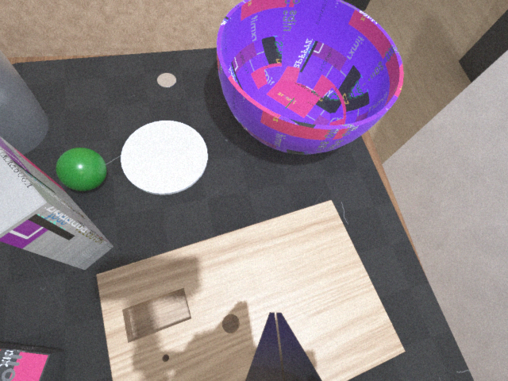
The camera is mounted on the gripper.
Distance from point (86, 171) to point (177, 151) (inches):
3.4
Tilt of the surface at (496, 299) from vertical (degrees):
0
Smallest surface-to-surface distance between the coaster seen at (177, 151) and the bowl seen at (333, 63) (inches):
1.7
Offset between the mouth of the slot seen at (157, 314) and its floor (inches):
0.6
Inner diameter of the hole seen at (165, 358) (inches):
0.2
